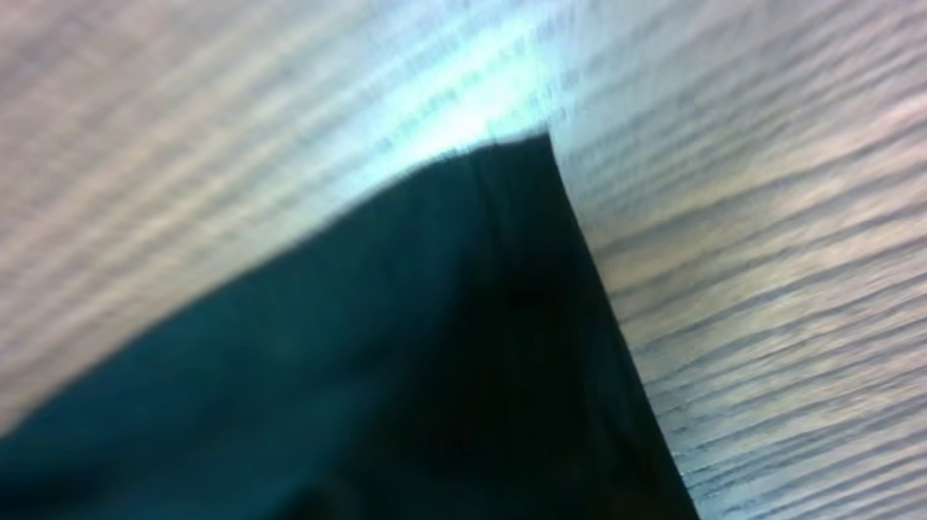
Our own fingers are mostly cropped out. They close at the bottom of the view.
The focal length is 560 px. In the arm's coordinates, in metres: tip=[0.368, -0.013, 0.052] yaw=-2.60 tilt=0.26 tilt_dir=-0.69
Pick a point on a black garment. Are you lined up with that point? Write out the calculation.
Black garment: pixel (395, 379)
Spot straight below the gripper: (488, 394)
Error right in the picture ~ -0.025 m
Error up in the picture ~ 0.002 m
Picture right, in the arm's axes = (cos(yaw), sin(yaw)) = (cos(-2.60), sin(-2.60)) = (-0.857, -0.516)
Picture up, in the arm's axes = (-sin(yaw), cos(yaw)) = (0.516, -0.857)
Move = error right * picture right + error up * picture up = -0.025 * (-0.857, -0.516) + 0.002 * (0.516, -0.857) = (0.022, 0.011) m
Goal = tip + move = (0.368, -0.013) + (0.022, 0.011) = (0.390, -0.002) m
Length of the move = sqrt(0.022**2 + 0.011**2) = 0.025 m
Lined up (within 0.02 m)? 0.025 >= 0.02, so no
